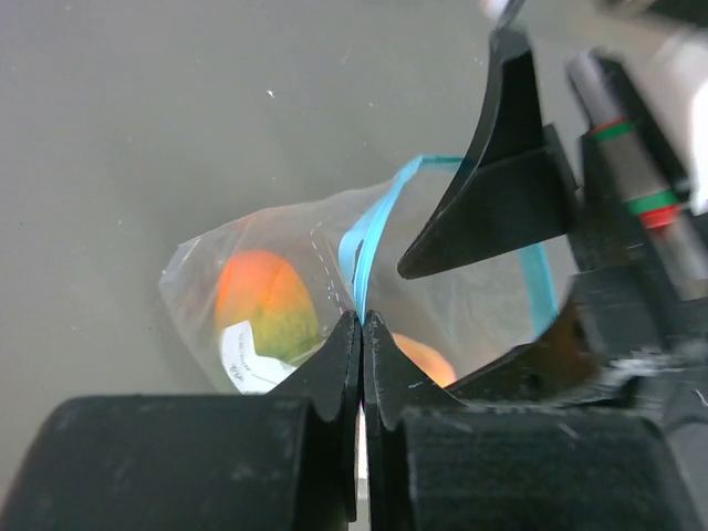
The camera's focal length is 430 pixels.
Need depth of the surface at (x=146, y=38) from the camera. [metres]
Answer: 0.320 metres
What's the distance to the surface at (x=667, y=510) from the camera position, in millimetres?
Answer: 29 millimetres
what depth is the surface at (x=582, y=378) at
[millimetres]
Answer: 99 millimetres
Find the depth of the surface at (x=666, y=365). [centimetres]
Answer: 8.3 centimetres
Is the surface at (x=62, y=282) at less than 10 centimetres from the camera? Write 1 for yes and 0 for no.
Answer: 0
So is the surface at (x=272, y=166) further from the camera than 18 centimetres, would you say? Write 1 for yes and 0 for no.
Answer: 1
